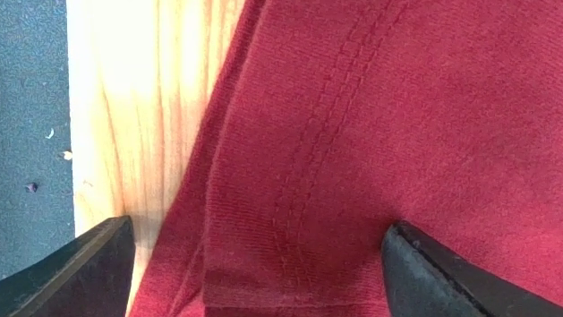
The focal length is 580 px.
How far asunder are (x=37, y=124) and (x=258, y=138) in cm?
5.6

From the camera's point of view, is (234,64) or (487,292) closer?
(487,292)

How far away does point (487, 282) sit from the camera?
101 millimetres

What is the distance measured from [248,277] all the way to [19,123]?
0.068 metres

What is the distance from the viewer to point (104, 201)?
14.4 cm

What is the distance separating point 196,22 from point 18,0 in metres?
0.041

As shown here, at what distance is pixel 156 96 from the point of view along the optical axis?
0.427 ft

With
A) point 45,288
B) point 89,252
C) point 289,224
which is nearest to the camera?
point 45,288

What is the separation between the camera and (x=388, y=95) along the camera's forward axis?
127 millimetres

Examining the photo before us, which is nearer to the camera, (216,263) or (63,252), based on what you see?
(63,252)

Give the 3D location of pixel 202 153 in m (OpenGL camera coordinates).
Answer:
(-0.018, 0.001, -0.134)

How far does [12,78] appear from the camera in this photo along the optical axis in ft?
0.439

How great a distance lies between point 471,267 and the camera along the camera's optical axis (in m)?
0.109

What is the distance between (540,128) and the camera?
0.132m

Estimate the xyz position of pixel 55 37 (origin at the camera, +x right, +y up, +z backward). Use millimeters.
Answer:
(-52, 28, -129)

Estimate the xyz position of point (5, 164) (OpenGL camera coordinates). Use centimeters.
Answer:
(-7.0, -0.2, -14.4)

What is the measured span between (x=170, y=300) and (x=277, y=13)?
8.4 centimetres

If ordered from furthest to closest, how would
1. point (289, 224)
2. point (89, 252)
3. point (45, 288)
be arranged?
point (289, 224) > point (89, 252) > point (45, 288)

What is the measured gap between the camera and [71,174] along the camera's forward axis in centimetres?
14.6

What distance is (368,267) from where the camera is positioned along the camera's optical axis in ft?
0.498

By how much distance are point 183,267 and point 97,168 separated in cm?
3.5

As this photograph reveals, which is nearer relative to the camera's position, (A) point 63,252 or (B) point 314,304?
(A) point 63,252

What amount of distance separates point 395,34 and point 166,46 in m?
0.048
